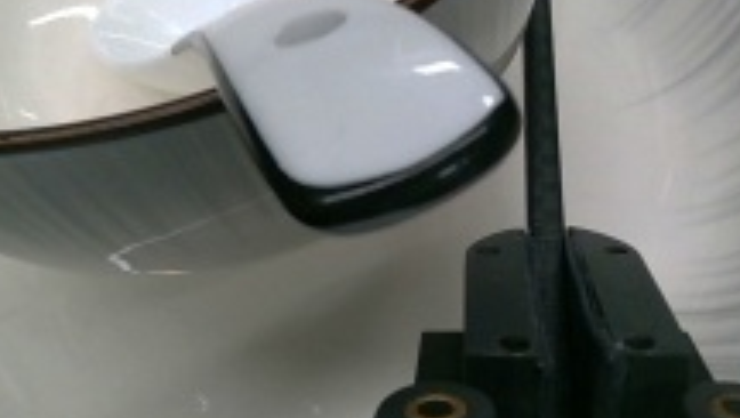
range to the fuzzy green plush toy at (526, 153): no fuzzy green plush toy in view
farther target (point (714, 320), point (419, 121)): point (714, 320)
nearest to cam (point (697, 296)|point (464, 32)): point (464, 32)
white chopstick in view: 0
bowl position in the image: (1, 46)
